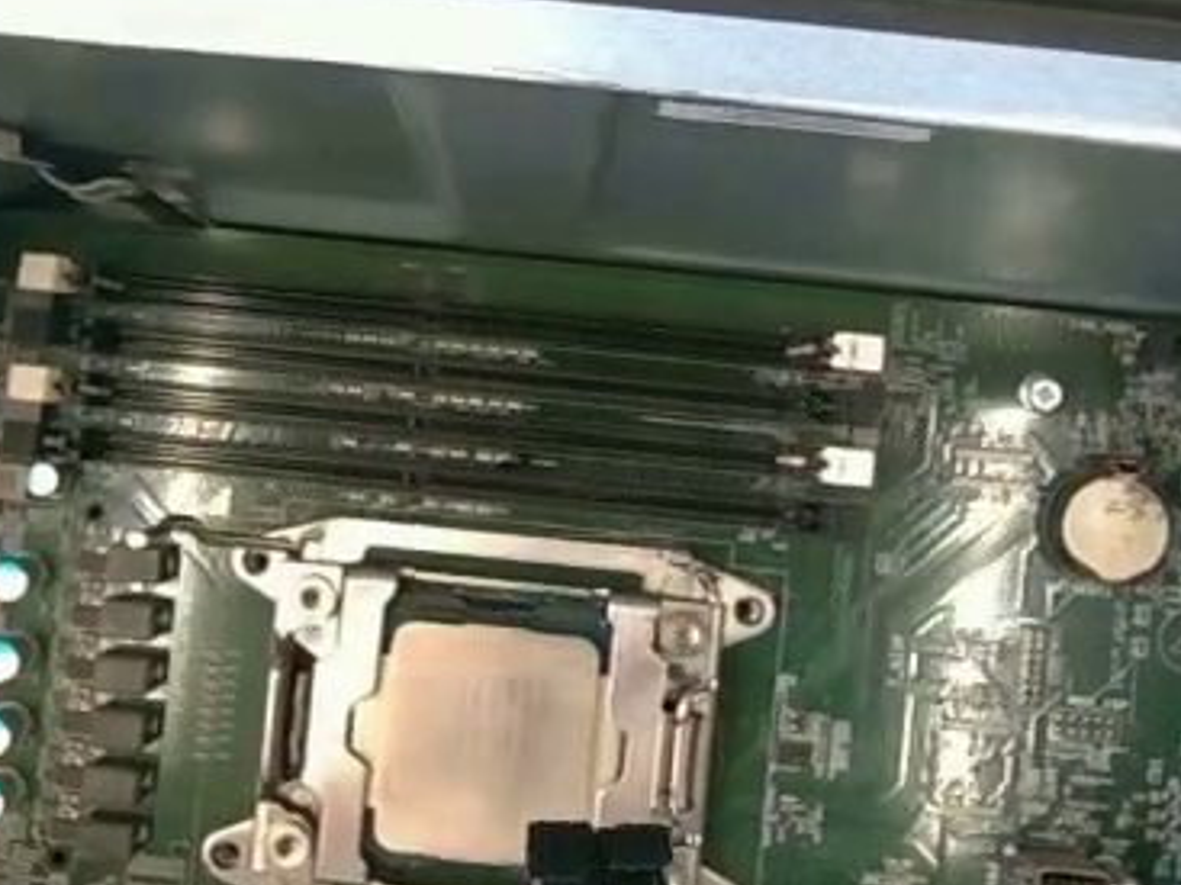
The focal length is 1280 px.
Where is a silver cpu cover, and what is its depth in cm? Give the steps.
Pixel: (442, 716)
Edges: (271, 713), (710, 756)
Size in the image = sqrt((710 - 271)**2 + (756 - 713)**2) = 441 px
True size ~ 8.2 cm
Distance = focal length * true size / size in the image = 1280 * 8.2 / 441 = 23.8 cm
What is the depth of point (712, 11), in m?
0.10
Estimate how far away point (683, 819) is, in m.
0.23
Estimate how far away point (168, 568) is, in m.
0.24
